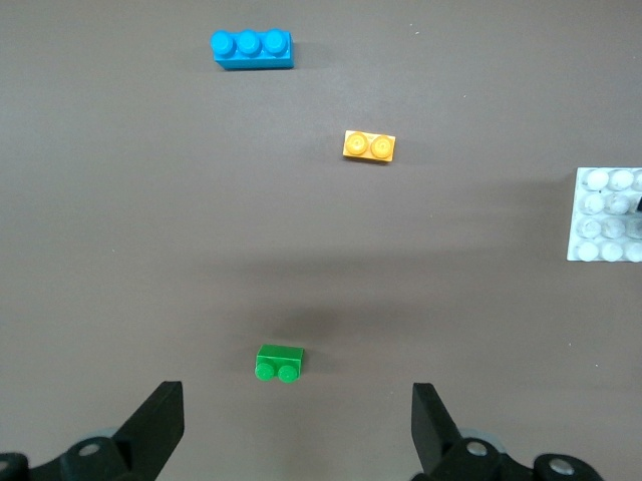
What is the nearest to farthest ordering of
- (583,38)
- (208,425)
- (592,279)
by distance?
(583,38), (592,279), (208,425)

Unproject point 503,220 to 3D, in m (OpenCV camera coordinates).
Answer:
(0.247, -0.033, 0.534)

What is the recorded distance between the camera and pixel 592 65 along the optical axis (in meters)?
0.493

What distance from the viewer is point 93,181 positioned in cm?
54.4

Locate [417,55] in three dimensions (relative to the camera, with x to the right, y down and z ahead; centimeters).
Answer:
(12.1, -24.5, 49.9)

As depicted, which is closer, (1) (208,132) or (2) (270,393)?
(1) (208,132)

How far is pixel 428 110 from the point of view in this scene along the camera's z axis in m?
0.510

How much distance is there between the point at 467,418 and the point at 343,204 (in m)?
0.378

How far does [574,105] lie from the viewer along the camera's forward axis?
50.3 cm

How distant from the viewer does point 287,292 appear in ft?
1.849

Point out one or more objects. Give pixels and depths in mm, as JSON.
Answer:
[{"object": "green two-stud brick", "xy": [279, 363], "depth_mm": 545}, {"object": "yellow block", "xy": [369, 146], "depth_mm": 481}, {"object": "longer blue three-stud brick", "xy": [252, 47], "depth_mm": 458}]

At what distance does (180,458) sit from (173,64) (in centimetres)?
59.7

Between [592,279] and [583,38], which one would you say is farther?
[592,279]

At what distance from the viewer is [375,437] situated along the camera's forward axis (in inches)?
23.74

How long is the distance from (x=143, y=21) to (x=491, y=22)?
0.447 m

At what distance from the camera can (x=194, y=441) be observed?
61.7 cm

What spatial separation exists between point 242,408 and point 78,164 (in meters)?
0.430

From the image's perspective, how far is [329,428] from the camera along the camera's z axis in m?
0.603
